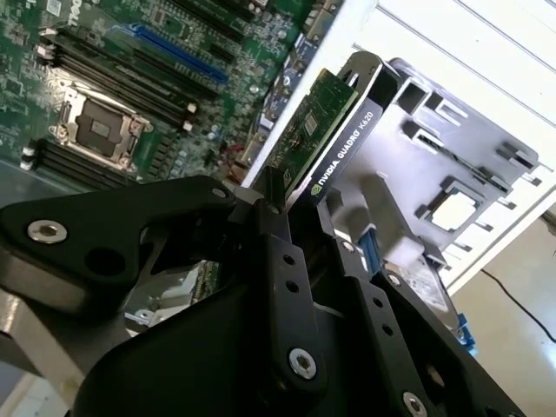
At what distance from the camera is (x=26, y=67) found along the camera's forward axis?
346 mm

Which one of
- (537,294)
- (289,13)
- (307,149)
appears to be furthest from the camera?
(537,294)

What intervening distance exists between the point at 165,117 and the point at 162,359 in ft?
1.136

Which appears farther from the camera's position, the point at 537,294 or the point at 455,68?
the point at 537,294

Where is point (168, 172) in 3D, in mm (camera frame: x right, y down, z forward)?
(-126, -41, 401)

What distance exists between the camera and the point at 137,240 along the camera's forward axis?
0.245ft

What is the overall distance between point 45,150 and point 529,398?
2.750 metres

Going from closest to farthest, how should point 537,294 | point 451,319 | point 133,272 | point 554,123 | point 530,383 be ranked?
point 133,272
point 451,319
point 554,123
point 537,294
point 530,383

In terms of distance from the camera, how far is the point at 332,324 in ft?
0.281

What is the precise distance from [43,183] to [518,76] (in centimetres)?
54.5

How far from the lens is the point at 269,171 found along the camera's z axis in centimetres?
14.4

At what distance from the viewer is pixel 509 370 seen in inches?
76.24

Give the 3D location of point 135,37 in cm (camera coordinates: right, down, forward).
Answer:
(-13.6, -16.4, 32.9)

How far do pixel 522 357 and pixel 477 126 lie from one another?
2.098m

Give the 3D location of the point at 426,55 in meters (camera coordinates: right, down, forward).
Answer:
(0.155, -0.159, 0.354)

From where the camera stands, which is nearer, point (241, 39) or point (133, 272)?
point (133, 272)

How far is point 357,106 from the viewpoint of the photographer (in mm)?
123

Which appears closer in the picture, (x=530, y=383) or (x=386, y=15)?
(x=386, y=15)

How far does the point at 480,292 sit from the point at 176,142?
1.737m

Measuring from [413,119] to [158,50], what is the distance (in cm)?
27.8

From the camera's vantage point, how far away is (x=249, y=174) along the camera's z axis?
24.1 centimetres

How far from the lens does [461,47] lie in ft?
1.149

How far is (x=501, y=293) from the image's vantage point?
5.411ft
